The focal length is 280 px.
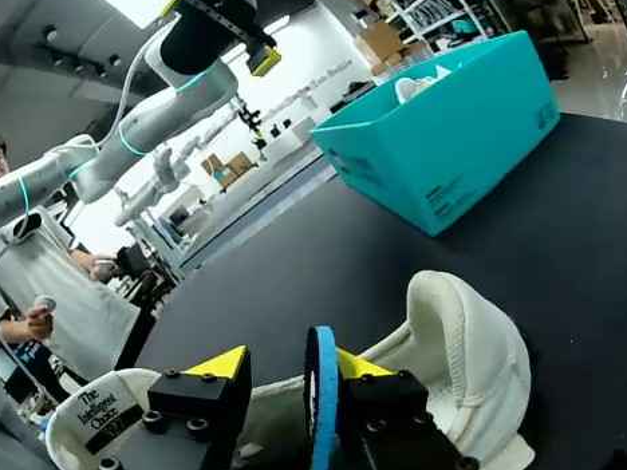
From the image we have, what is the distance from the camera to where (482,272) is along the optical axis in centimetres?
21.1

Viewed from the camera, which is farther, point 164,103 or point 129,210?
point 129,210

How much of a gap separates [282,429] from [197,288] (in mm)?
672

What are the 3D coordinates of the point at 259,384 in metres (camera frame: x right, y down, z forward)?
(-0.056, 0.161, 0.267)

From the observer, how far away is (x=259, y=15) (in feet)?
11.813

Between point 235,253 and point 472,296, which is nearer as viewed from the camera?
point 472,296

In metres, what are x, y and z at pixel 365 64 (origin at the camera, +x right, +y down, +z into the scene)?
(0.909, -2.824, 4.025)

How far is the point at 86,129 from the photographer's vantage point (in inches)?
142.20

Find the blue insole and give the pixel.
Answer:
(320,413)

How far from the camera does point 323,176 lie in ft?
2.612

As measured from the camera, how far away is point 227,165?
4.218 m

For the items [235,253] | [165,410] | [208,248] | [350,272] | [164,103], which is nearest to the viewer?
[165,410]

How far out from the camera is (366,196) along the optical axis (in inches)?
19.43

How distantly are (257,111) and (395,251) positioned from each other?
1415 mm

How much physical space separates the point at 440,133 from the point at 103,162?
62.1 cm

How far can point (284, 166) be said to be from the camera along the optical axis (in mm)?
1527

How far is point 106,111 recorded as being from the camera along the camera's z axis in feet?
12.116

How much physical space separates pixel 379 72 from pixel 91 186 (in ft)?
8.236
